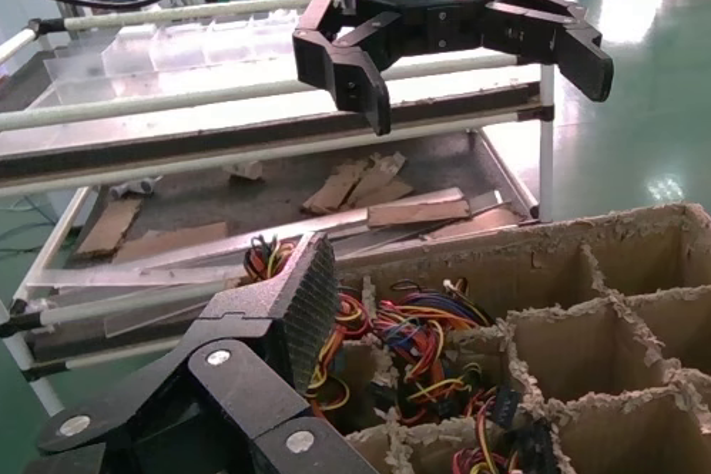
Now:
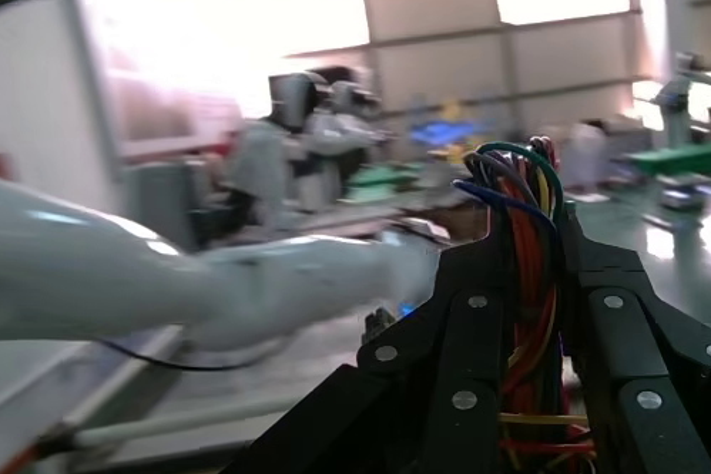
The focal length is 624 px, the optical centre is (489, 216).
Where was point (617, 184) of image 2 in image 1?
out of view
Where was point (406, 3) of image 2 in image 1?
out of view
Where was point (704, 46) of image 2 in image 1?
out of view
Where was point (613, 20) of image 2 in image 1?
out of view
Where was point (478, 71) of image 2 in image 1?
out of view
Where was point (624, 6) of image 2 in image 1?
out of view
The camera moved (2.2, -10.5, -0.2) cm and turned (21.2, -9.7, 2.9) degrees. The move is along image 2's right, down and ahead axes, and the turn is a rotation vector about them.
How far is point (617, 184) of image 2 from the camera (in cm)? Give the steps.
Same point in image 1: out of view, so can't triangulate
Estimated depth ≈ 757.3 cm
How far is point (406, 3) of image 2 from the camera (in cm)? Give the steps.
Same point in image 1: out of view, so can't triangulate
Estimated depth ≈ 716.1 cm
